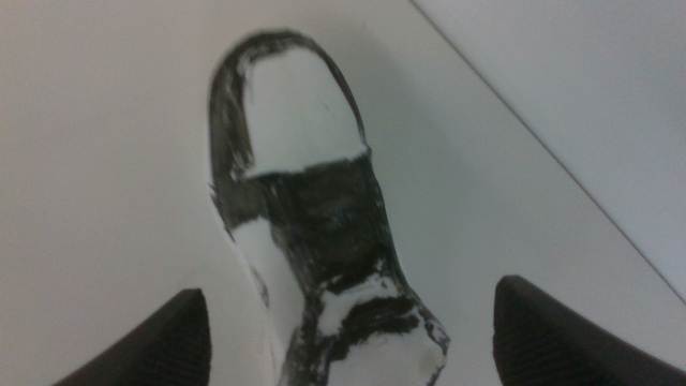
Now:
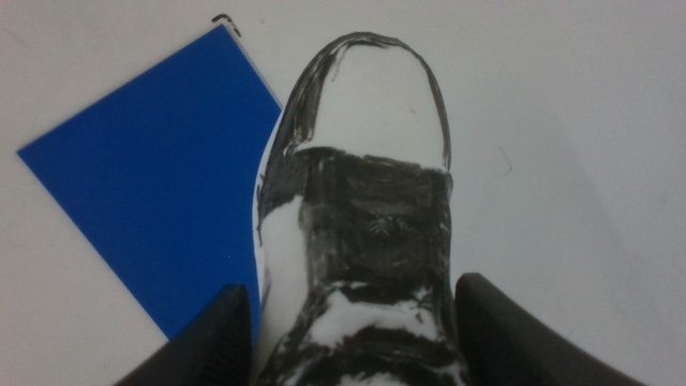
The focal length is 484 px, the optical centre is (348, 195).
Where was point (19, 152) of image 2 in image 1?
out of view
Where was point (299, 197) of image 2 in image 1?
moved
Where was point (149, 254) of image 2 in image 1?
out of view
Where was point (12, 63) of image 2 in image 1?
out of view
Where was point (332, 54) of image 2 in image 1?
moved
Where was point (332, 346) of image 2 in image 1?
moved
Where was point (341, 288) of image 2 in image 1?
moved
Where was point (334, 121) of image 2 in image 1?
moved
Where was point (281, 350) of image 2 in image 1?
on the gripper
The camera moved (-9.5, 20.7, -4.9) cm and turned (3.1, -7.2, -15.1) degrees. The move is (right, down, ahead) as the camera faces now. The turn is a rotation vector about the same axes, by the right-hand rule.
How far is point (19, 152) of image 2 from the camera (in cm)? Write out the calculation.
Same point in image 1: out of view, so can't triangulate
Depth ≈ 19.5 cm
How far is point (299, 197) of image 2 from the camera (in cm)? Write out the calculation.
Same point in image 1: it moved, so can't triangulate
Depth ≈ 10.6 cm
